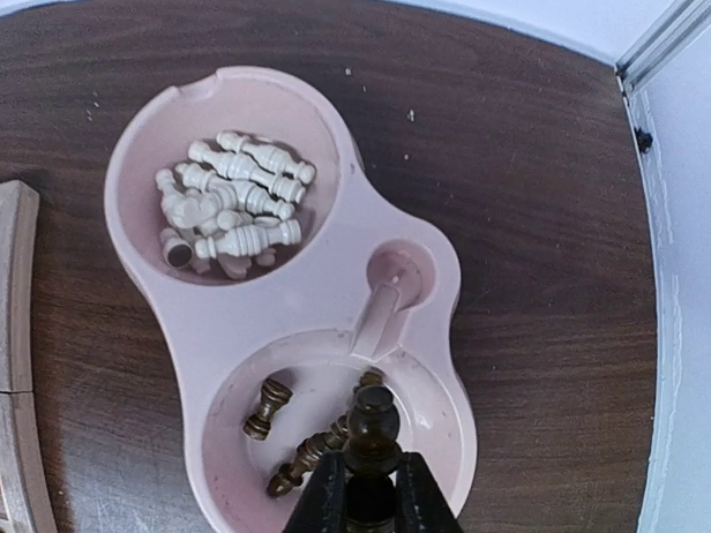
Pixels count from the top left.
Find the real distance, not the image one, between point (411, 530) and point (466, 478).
My estimate is 0.123 m.

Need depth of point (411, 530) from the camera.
Close to 0.062 m.

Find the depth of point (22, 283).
Somewhere near 0.197 m.

